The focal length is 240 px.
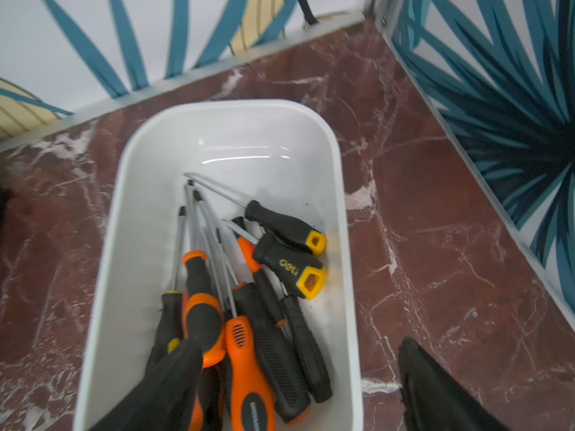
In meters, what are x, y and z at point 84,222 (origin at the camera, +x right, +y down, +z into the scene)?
(-0.203, 0.006, 0.251)

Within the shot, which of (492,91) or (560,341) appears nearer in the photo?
(560,341)

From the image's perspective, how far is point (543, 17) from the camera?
178mm

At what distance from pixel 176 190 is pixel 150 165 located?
38 mm

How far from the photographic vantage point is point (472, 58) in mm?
244

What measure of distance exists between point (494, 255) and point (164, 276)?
0.982 ft

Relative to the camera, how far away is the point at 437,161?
0.792 feet

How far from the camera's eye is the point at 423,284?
0.696 ft

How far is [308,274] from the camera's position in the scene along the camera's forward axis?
189 mm

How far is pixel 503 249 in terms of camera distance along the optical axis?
0.704 feet

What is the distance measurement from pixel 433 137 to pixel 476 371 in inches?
8.02

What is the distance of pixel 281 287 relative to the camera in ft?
0.70

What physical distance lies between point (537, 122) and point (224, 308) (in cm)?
31.3

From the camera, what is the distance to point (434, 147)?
0.25 metres

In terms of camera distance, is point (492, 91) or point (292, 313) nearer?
point (292, 313)

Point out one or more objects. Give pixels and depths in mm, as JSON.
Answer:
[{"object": "screwdrivers", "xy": [249, 336], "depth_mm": 177}]

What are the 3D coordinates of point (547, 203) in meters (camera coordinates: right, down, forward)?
(0.254, -0.011, 0.226)

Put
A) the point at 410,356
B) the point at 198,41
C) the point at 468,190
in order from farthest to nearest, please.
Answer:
the point at 198,41
the point at 468,190
the point at 410,356
